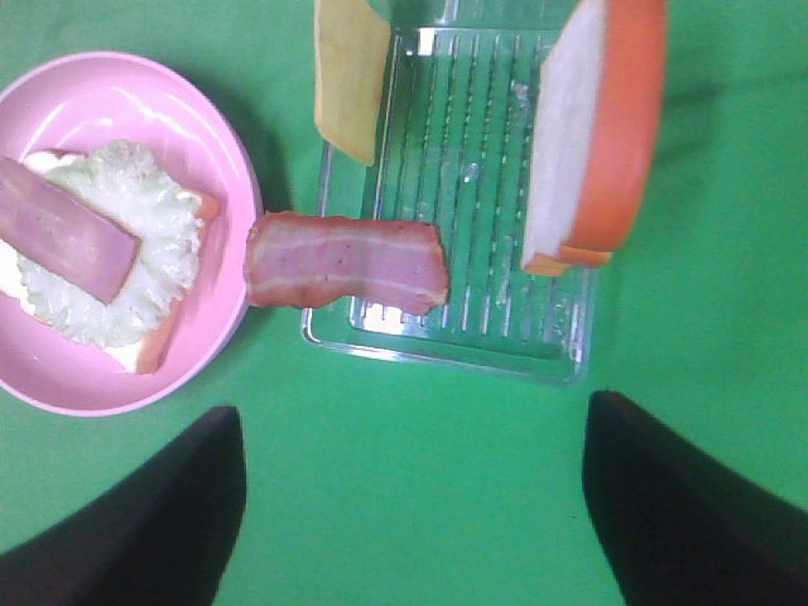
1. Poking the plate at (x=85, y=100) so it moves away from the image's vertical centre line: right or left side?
right
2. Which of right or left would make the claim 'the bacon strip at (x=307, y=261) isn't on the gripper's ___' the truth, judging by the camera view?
right
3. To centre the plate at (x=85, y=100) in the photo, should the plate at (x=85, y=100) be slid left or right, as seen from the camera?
right
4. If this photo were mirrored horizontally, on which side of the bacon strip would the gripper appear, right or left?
left
